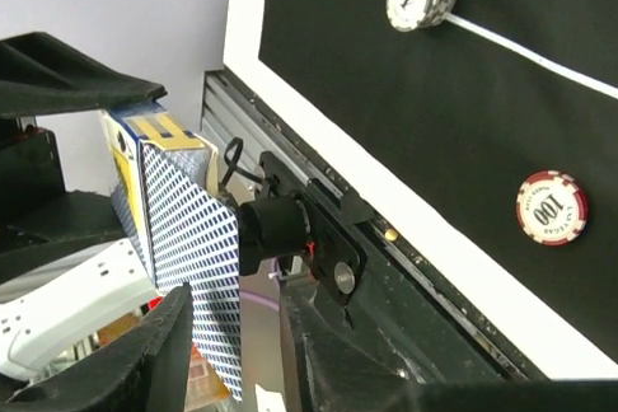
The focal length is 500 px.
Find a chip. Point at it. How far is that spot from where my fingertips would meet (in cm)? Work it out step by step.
Where the fingertips would meet: pixel (236, 294), depth ≈ 14.9 cm
Chip: pixel (551, 202), depth ≈ 27.7 cm
Forward = object depth − fingertip depth = 27.7 − 14.9 = 12.8 cm
Right of the fingertips ≈ 17.1 cm
Down from the fingertips ≈ -3.4 cm
Distance = √(forward² + right² + down²) = √(12.8² + 17.1² + (-3.4)²) = 21.6 cm
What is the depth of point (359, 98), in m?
0.420
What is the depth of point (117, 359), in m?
0.090
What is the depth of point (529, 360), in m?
0.319
